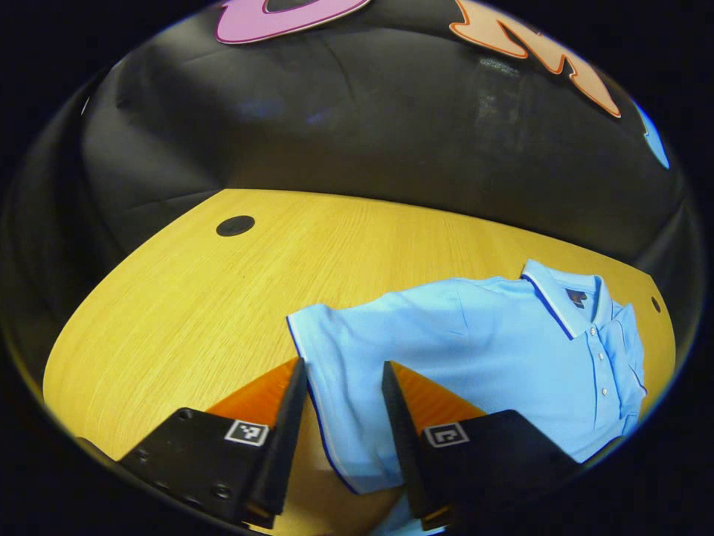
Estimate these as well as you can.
Let me know the depth of the point at <201, 147>.
a. 19.0 centimetres b. 27.9 centimetres c. 8.8 centimetres d. 12.9 centimetres
b
what is distance of the point at <433, 247> to the camera
a. 24.4 centimetres b. 15.7 centimetres
a
how far away is the point at <230, 222> from the camera in this shot
a. 27.5 centimetres b. 12.9 centimetres
a
What is the depth value of the point at <428, 97>?
a. 11.4 centimetres b. 35.9 centimetres c. 20.2 centimetres
c
What's the additional depth of the point at <534, 183> compared with the point at <303, 418>?
a. 27.5 centimetres b. 111.2 centimetres c. 55.3 centimetres d. 13.7 centimetres
d
